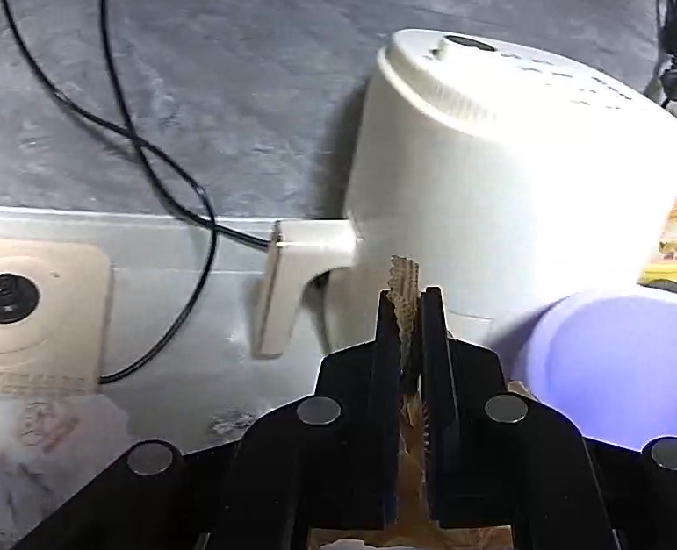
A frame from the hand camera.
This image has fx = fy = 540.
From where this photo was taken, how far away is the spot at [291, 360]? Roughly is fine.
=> 18 inches
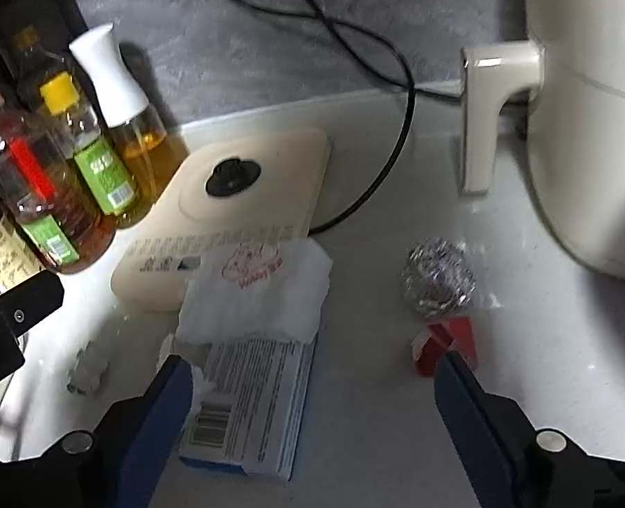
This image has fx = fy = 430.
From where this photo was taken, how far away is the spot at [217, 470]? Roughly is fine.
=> 9 inches
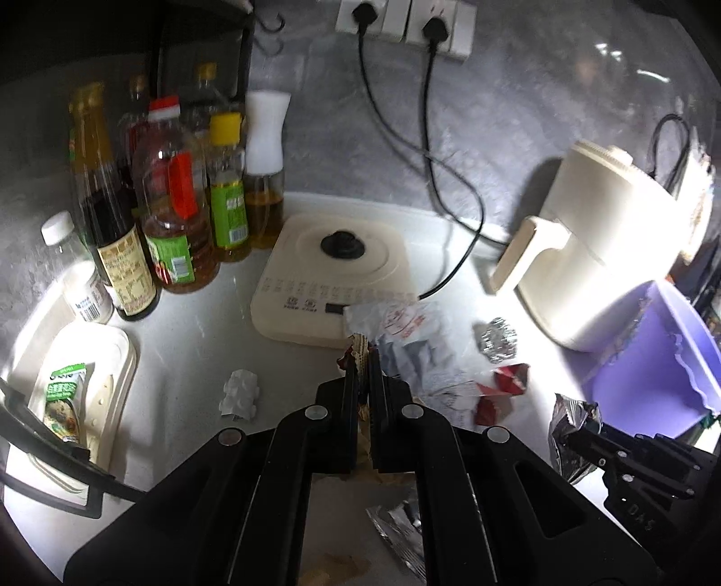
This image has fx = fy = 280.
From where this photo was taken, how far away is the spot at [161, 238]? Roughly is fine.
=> 9 inches
